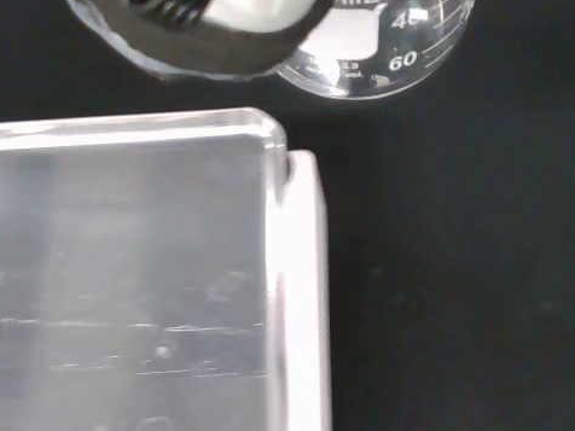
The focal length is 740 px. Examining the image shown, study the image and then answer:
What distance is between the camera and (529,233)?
0.867 ft

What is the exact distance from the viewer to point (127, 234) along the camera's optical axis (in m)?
0.269

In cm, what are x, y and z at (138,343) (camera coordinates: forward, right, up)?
(25.1, -5.1, -4.4)

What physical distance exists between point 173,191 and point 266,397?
0.085 meters

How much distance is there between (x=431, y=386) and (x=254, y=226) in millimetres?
83

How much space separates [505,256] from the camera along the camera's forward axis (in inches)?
10.31

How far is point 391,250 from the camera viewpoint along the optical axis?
0.877 feet

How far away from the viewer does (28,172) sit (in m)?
0.284

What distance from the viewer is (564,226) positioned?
0.264 metres

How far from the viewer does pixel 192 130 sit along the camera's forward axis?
0.930 feet

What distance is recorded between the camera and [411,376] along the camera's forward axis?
24.9 cm

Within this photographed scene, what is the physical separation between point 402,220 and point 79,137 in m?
0.129

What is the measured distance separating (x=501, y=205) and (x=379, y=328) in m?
0.064

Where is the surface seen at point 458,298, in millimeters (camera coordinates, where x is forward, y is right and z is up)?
(258, 60, -29)

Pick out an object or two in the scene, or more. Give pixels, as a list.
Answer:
- beaker (396, 28)
